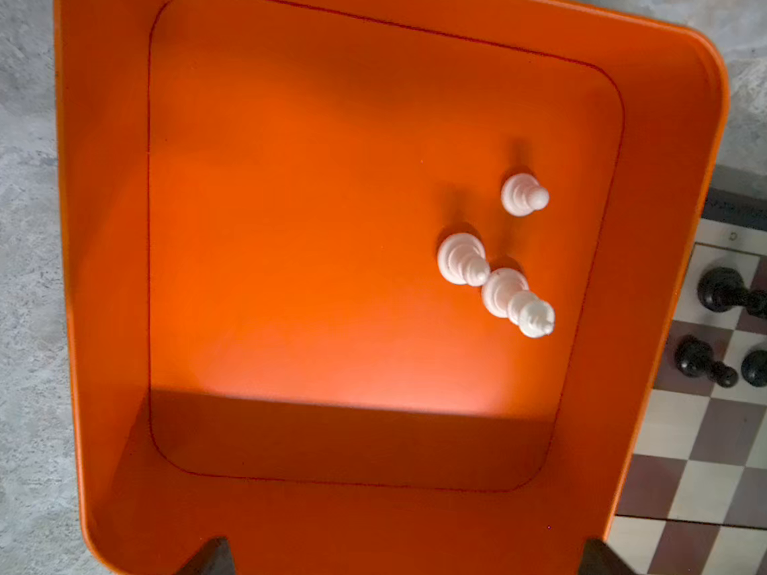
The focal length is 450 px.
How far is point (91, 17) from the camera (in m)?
0.121
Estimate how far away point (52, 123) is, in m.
0.166
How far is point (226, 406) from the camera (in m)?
0.196
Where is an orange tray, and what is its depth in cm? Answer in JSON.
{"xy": [303, 102], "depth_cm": 16.9}
